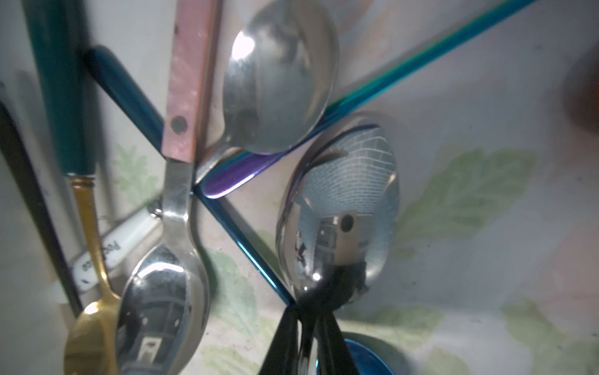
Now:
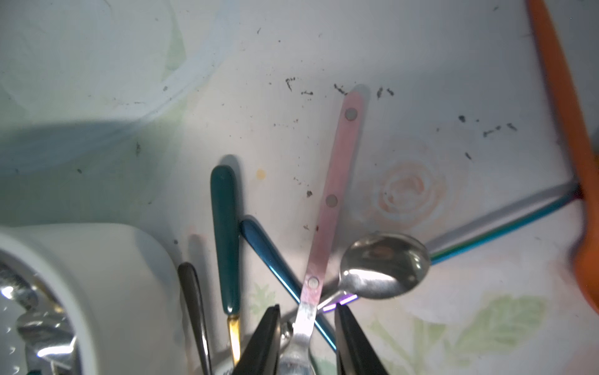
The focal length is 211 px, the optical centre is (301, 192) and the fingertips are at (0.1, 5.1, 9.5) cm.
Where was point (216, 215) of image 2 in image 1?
[32, 34]
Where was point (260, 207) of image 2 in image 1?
[114, 33]
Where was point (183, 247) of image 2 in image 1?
[13, 93]
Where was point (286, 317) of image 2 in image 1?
[160, 192]
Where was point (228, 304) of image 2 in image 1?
[67, 164]
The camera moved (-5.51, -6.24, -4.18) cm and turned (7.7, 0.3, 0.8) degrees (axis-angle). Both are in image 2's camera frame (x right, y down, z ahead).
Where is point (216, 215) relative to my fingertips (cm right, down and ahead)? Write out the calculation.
In image 1: (32, 34)
Lens distortion: small
Without the rotation = (32, 34) rotated by (-7.7, -0.3, -0.8) degrees = (50, 77)
Shift in x = 50 − 216 = -166 px
Pixels from centre = 50 − 301 = -251 px
Depth = (focal length × move right − pixels from centre × move ahead) ÷ shift = (211 × (-5.51) − (-251) × (-4.18)) ÷ (-166) = (-1162.61 − 1049.18) ÷ (-166) = -2211.79 ÷ (-166) = 13.3 cm
Right of the camera = (x − centre x) × depth ÷ focal length = (216 − 301) × 13.3 ÷ 211 = -5.4 cm
Down from the camera = (y − centre y) × depth ÷ focal length = (215 − 192) × 13.3 ÷ 211 = 1.4 cm
From the fingertips = (right, down, depth) − fingertips = (-5.4, 1.4, 13.3) − (0.1, 5.1, 9.5) = (-5.5, -3.7, 3.8) cm
Between the fingers? no
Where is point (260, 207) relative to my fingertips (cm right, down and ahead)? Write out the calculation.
In image 1: (114, 33)
Lens distortion: small
Without the rotation = (114, 33) rotated by (-7.7, -0.3, -0.8) degrees = (126, 75)
Shift in x = 126 − 260 = -134 px
Pixels from centre = 126 − 301 = -175 px
Depth = (focal length × move right − pixels from centre × move ahead) ÷ shift = (211 × (-5.51) − (-175) × (-4.18)) ÷ (-134) = (-1162.61 − 731.5) ÷ (-134) = -1894.11 ÷ (-134) = 14.1 cm
Right of the camera = (x − centre x) × depth ÷ focal length = (260 − 301) × 14.1 ÷ 211 = -2.7 cm
Down from the camera = (y − centre y) × depth ÷ focal length = (207 − 192) × 14.1 ÷ 211 = 1.0 cm
From the fingertips = (right, down, depth) − fingertips = (-2.7, 1.0, 14.1) − (0.1, 5.1, 9.5) = (-2.8, -4.1, 4.6) cm
Between the fingers? no
